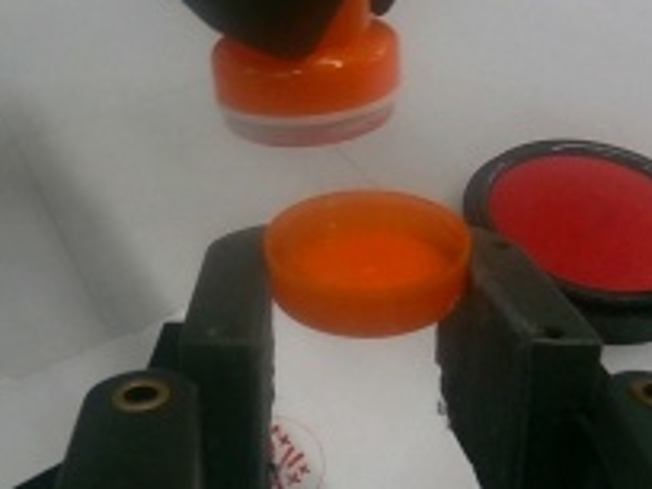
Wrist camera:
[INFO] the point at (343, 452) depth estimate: 153 mm.
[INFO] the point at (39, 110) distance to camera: 244 mm.
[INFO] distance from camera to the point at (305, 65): 85 mm.
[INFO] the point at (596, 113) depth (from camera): 248 mm.
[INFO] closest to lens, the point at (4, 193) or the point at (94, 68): The point at (4, 193).
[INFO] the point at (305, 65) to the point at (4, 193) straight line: 161 mm.
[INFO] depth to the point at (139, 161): 224 mm.
